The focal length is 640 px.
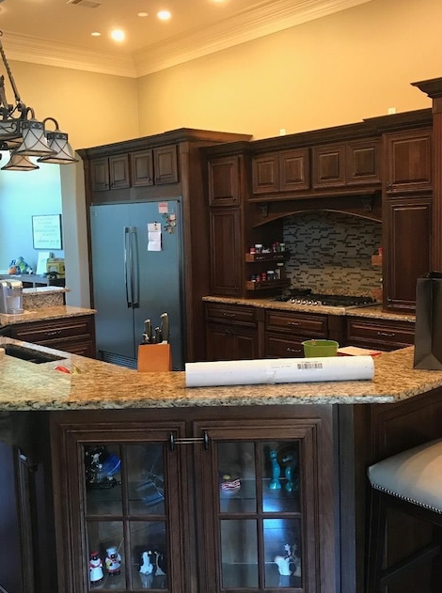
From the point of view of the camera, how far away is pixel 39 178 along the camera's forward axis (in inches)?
350

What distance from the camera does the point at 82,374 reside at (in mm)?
2216

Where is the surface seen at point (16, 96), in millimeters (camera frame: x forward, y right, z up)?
(3282, -1058, 1036)

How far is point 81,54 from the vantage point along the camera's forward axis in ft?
20.4

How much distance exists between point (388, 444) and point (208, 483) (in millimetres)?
672

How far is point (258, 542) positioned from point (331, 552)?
8.5 inches

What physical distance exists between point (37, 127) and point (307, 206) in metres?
2.51

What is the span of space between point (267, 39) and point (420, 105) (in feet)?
5.34

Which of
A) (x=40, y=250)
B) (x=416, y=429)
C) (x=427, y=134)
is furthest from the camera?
(x=40, y=250)

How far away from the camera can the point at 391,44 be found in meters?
4.59

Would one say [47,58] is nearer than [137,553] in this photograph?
No

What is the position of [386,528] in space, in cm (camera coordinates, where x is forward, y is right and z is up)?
(215, 56, -78)

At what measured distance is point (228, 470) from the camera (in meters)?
1.89

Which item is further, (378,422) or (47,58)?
(47,58)

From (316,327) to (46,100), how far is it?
11.4 feet

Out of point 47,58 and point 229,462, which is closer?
point 229,462

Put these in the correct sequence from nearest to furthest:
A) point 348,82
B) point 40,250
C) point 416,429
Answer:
point 416,429 → point 348,82 → point 40,250

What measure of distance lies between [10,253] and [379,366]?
8513 millimetres

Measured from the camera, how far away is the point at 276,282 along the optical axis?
5.50 metres

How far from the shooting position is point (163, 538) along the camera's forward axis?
1.91 metres

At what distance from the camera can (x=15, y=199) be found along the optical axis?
30.9 ft

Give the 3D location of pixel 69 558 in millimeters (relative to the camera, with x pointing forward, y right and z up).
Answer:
(1917, -457, -788)

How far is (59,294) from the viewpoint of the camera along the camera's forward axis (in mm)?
5201
